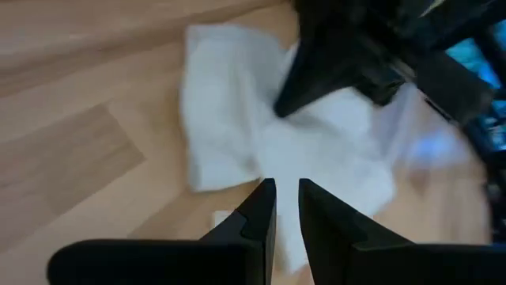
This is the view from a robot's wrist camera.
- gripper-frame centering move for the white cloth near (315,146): 45 millimeters to the right and 26 millimeters down
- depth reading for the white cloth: 238 millimeters
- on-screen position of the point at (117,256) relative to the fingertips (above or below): below
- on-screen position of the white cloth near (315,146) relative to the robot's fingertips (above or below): above
